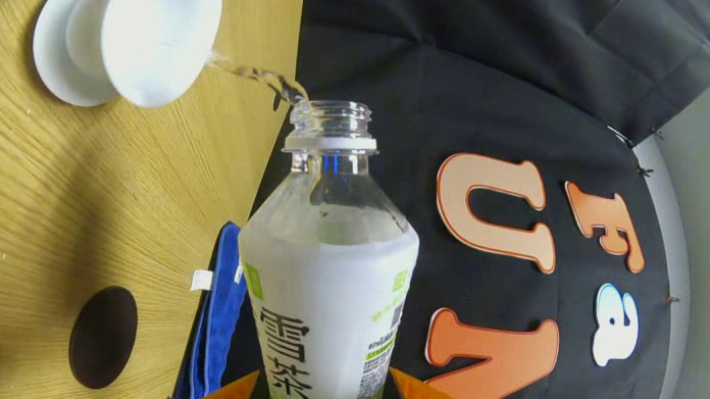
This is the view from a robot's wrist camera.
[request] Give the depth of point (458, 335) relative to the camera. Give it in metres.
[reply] Maybe 0.47 metres.
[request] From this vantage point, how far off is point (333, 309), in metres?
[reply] That's 0.08 metres.
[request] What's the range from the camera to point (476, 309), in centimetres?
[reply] About 50 centimetres from the camera.
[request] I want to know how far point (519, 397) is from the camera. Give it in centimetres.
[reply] Depth: 42 centimetres.
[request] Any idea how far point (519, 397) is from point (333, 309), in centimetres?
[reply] About 58 centimetres, straight-line.
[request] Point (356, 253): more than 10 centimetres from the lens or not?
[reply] No.
